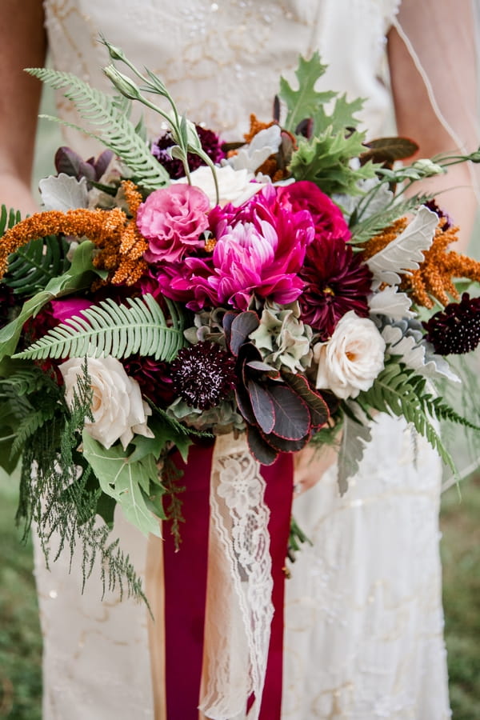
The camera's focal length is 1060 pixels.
* **closer to camera (the green fern frond located at <115, 332> vs the burgundy ribbon located at <194, 585>):** green fern frond
* **distance between the green fern frond located at <115, 332> and the surface at <202, 314> (m):** 0.096
* **depth at the surface at <435, 12> (m):** 1.360
* **sensor-to-green oak leaf located at <124, 481> distance (m):** 0.979
* **d(the burgundy ribbon located at <194, 585>, the green oak leaf located at <124, 481>) (m):** 0.219
